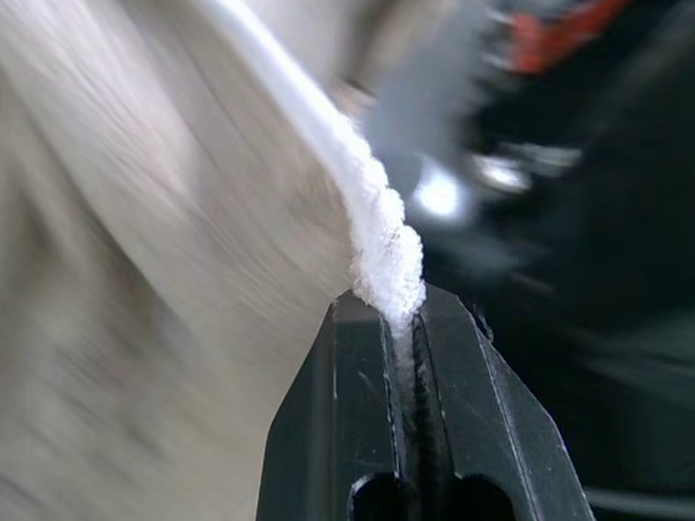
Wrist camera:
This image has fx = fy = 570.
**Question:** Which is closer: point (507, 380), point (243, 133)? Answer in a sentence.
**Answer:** Of point (507, 380) and point (243, 133), the camera is closer to point (507, 380).

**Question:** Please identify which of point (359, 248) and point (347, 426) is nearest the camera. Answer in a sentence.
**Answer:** Of point (359, 248) and point (347, 426), nearest the camera position is point (347, 426).

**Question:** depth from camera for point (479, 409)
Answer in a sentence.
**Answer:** In this image, the depth of point (479, 409) is roughly 6.7 cm.

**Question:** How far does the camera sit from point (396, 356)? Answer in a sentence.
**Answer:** Relative to the camera, point (396, 356) sits at a depth of 7.8 cm.

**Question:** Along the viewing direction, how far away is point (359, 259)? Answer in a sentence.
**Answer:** Along the camera's viewing axis, point (359, 259) is 8.7 cm out.

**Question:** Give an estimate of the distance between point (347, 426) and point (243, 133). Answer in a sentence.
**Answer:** The distance of point (347, 426) from point (243, 133) is about 5.6 cm.

